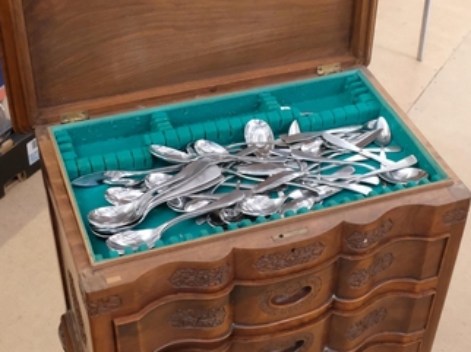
<question>How far is the carved hardwood cabinet at (195, 64) located from the teal felt tray at (225, 129)? No need to be exact.</question>
<answer>~0.1m</answer>
<question>Tell me the distance from the viewpoint to the silver spoon at (163, 228). No need to be exact.</question>
<answer>Estimated at 1.5m.</answer>
<question>closest to cam between the carved hardwood cabinet at (195, 64) and the spot at pixel (6, 303)?</question>
<answer>The carved hardwood cabinet at (195, 64) is the nearer one.</answer>
<question>What is the depth value of the teal felt tray? No need to be exact.</question>
<answer>Estimated at 1.6m.</answer>
